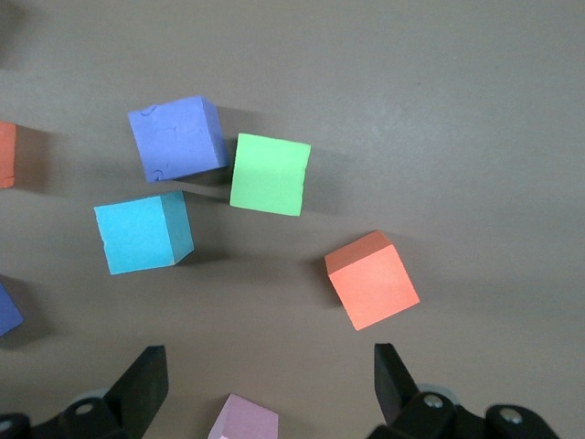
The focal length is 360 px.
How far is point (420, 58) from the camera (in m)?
0.33
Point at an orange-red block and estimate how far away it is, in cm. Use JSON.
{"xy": [368, 276], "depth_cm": 30.4}
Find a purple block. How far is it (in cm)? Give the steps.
Position in the image: (177, 134)
Endpoints: (170, 102), (187, 175)
Size in pixels = sqrt((187 - 170)^2 + (175 - 102)^2) = 75 px
Actual size ≈ 5.8 cm
Distance from the camera = focal length * actual size / size in pixels = 360 * 5.8 / 75 = 27.8 cm
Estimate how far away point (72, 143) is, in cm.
34.5
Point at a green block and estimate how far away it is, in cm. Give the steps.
Position in the image: (271, 165)
Endpoints: (264, 210), (275, 139)
Size in pixels = sqrt((275 - 264)^2 + (210 - 139)^2) = 72 px
Actual size ≈ 5.8 cm
Distance from the camera = focal length * actual size / size in pixels = 360 * 5.8 / 72 = 29.0 cm
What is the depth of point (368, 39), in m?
0.33
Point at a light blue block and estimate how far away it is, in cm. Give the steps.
Position in the image: (144, 232)
Endpoints: (103, 242), (189, 225)
Size in pixels = sqrt((189 - 103)^2 + (242 - 225)^2) = 88 px
Actual size ≈ 7.7 cm
Distance from the camera = focal length * actual size / size in pixels = 360 * 7.7 / 88 = 31.5 cm
